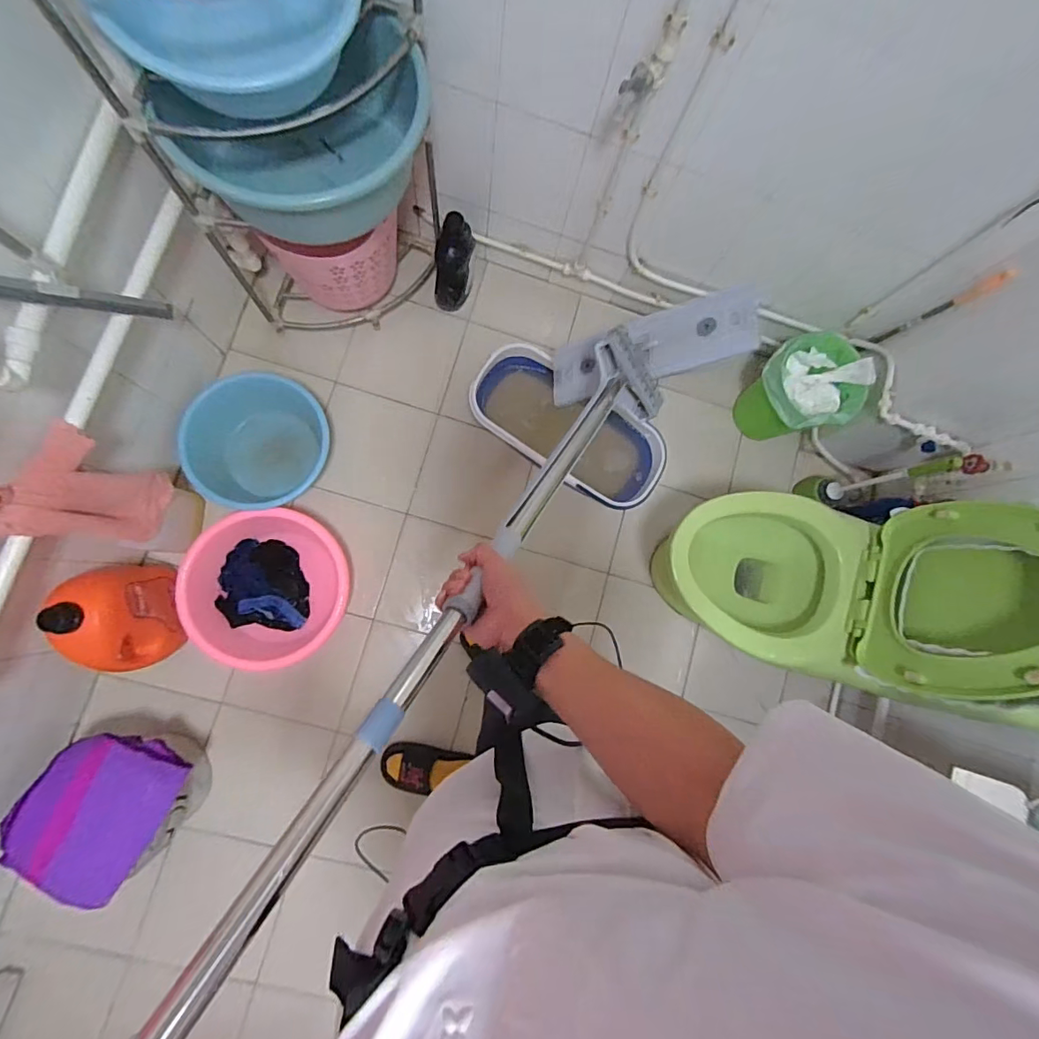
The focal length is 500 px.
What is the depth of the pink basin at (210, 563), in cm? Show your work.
Opposite edges: (174, 589), (351, 589)
True size: about 43.5 cm
Apparent size = 351 - 174 = 177 px
Distance from the camera = focal length * true size / apparent size = 500 * 43.5 / 177 = 122.9 cm
